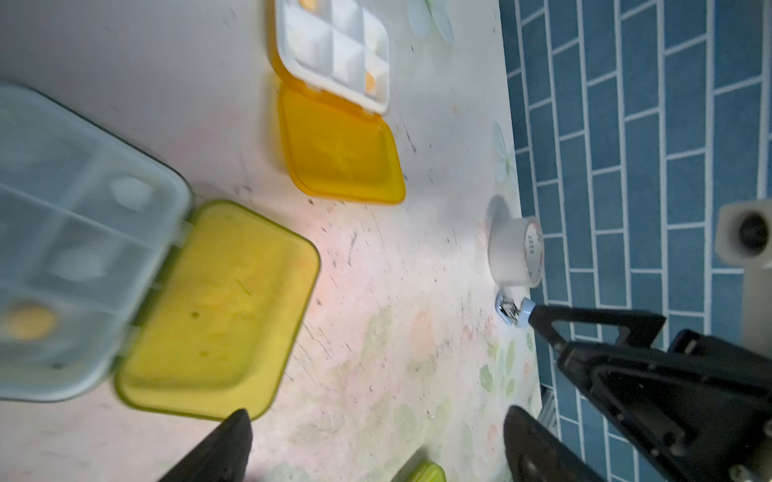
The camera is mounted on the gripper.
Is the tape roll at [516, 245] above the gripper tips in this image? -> Yes.
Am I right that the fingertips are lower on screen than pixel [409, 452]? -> No.
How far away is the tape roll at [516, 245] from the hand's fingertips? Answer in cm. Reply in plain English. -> Straight-line range from the fingertips to the tape roll at [516, 245]: 32 cm.
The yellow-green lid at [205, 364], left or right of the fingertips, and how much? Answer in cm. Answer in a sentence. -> The side-to-side move that centers the gripper on the yellow-green lid at [205, 364] is 9 cm to the left.
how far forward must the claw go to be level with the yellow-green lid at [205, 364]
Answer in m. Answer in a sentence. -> For the fingertips to be even with the yellow-green lid at [205, 364], the arm must advance 0.04 m.
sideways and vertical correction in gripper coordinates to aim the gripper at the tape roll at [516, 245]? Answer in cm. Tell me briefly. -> Move 18 cm to the right and 6 cm down.
